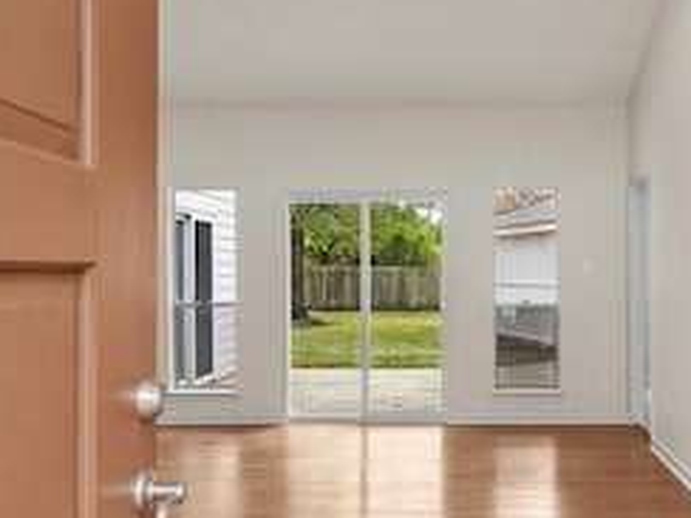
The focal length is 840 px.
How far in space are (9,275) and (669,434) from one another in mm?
4959

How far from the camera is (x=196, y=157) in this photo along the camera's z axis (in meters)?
6.98

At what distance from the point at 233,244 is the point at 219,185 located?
0.49m

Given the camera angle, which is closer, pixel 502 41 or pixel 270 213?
pixel 502 41

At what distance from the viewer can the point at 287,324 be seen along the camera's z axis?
6.88 m

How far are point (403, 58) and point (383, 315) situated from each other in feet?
6.67

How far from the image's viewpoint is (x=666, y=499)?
13.8ft

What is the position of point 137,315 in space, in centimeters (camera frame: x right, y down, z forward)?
(-22, 6, 97)

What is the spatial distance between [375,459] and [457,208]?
223cm

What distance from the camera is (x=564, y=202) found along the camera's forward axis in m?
6.53

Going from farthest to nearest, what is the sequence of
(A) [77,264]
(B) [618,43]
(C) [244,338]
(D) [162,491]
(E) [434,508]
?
(C) [244,338] > (B) [618,43] > (E) [434,508] > (D) [162,491] > (A) [77,264]

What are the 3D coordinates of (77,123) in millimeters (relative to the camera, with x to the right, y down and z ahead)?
(-250, -130, 858)

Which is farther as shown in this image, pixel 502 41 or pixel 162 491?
pixel 502 41

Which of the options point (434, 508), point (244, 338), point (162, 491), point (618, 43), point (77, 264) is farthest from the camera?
point (244, 338)

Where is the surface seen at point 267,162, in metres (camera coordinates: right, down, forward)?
(-0.58, -0.77, 6.91)

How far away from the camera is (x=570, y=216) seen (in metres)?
6.50

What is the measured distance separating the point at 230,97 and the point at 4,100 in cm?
621

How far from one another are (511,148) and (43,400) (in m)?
6.14

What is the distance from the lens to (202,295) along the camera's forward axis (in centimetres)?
712

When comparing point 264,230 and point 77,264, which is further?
point 264,230

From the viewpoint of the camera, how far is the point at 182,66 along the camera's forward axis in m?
6.41

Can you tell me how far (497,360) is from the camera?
6647 mm

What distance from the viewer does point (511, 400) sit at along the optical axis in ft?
21.6
